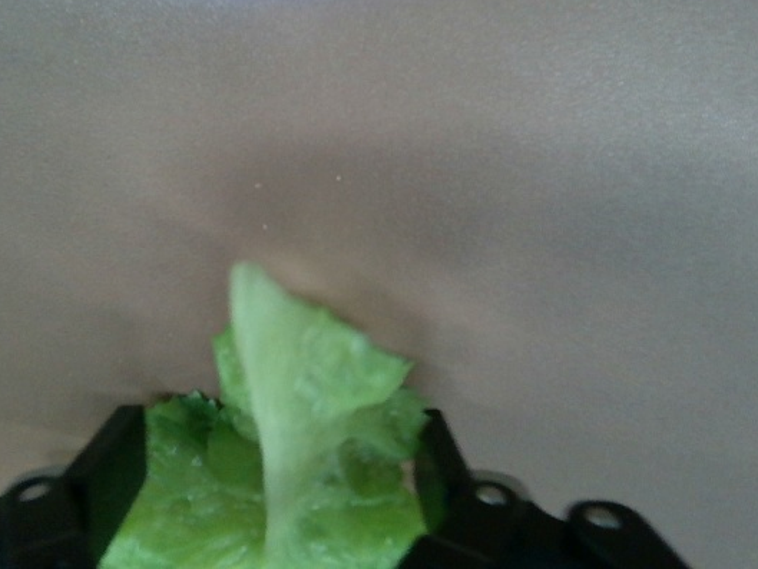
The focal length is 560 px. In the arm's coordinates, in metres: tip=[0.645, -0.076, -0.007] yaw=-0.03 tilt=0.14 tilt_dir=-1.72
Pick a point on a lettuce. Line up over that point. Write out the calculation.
Lettuce: at (280, 476)
Where the gripper would land: (283, 429)
Offset right in the picture ≈ 0.002 m
Offset up in the picture ≈ 0.014 m (as if seen from straight overhead; perspective puts the point's pixel below the landing spot)
Picture right, in the arm's axes = (cos(yaw), sin(yaw)) = (cos(-0.03), sin(-0.03)) = (1.000, -0.030)
Picture up, in the arm's axes = (-sin(yaw), cos(yaw)) = (0.030, 1.000)
Move = offset right × picture right + offset up × picture up = 0.002 × (1.000, -0.030) + 0.014 × (0.030, 1.000) = (0.002, 0.014) m
New position = tip + move = (0.645, -0.076) + (0.002, 0.014) = (0.647, -0.062) m
Length of the move = √(0.002² + 0.014²) = 0.014 m
Lined up before the move (within 0.02 m)? 0.014 < 0.02, so yes
